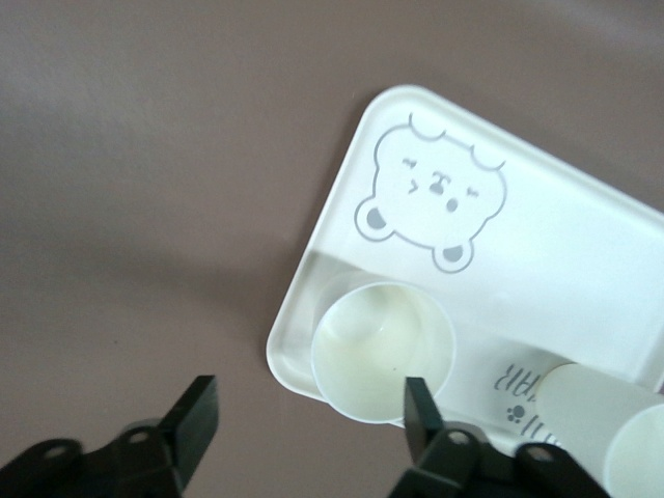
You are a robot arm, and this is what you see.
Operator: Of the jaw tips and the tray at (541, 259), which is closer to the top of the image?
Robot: the tray at (541, 259)
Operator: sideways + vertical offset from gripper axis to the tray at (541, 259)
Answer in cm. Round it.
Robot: right: 17 centimeters and up: 5 centimeters
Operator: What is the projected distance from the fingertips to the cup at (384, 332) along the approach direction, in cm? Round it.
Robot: 12 centimeters
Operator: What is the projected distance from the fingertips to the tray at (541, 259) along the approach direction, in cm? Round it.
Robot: 14 centimeters
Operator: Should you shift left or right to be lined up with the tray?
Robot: right
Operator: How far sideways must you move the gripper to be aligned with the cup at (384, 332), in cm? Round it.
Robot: right: 4 centimeters
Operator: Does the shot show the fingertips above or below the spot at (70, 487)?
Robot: above
